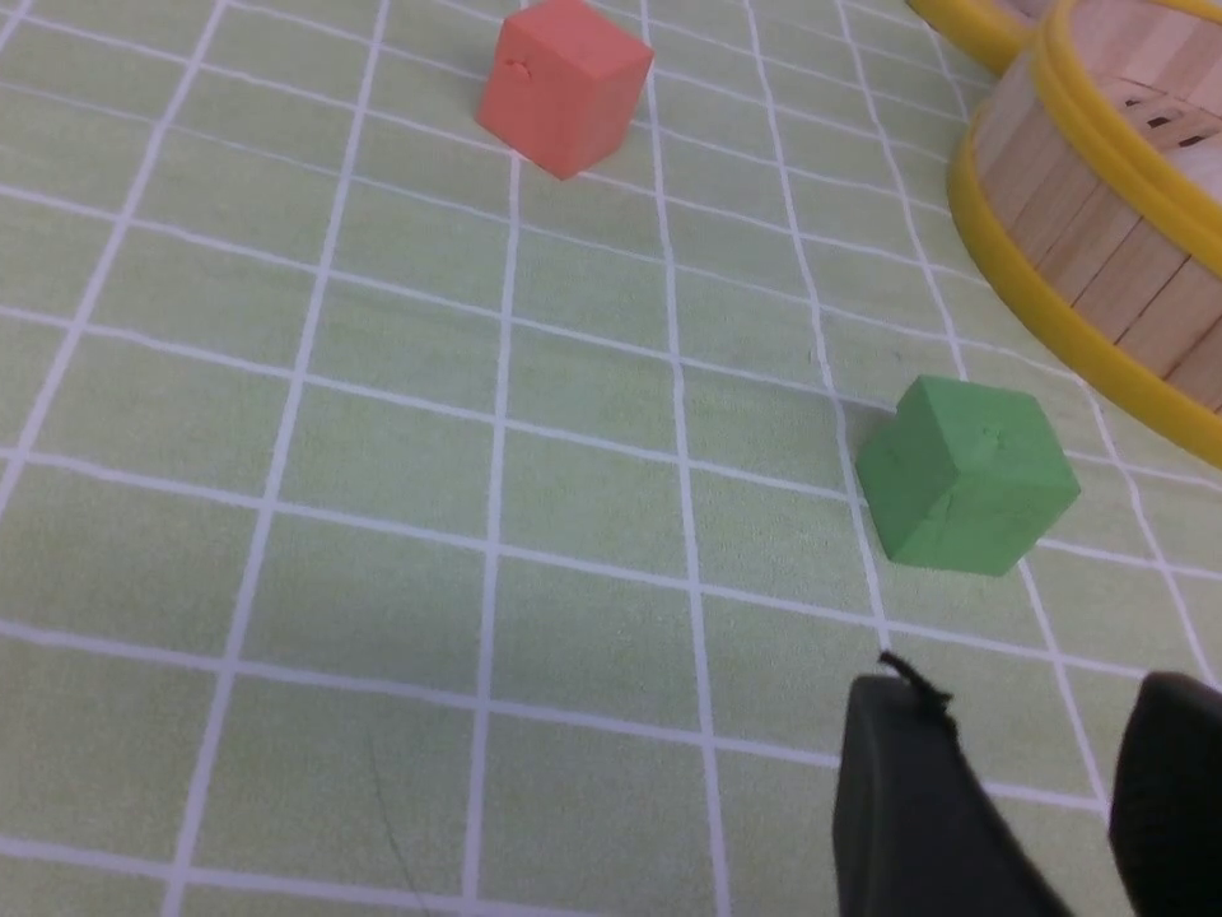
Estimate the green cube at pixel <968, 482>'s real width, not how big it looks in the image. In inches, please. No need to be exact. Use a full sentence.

A grasp on the green cube at pixel <968, 482> requires a jaw opening of about 2 inches.

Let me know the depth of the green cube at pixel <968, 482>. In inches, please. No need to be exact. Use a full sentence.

Seen from the camera, the green cube at pixel <968, 482> lies at a depth of 11 inches.

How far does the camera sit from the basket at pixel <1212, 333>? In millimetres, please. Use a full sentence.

In camera coordinates, the basket at pixel <1212, 333> has a depth of 350 millimetres.

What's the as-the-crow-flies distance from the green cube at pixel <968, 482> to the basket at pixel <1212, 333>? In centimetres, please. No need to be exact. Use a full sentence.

Going straight from the green cube at pixel <968, 482> to the basket at pixel <1212, 333> covers 13 centimetres.

